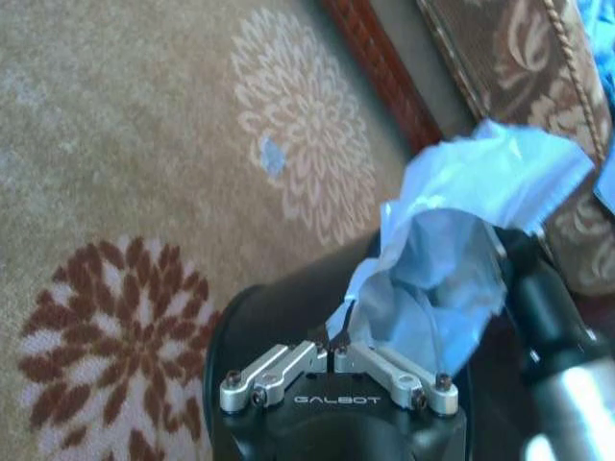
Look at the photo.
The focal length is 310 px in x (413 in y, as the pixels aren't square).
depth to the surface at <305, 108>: 27.7 inches
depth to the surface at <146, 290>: 15.4 inches
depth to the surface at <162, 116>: 18.2 inches
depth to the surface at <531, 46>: 24.2 inches
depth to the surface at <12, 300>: 11.9 inches
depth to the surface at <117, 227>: 15.1 inches
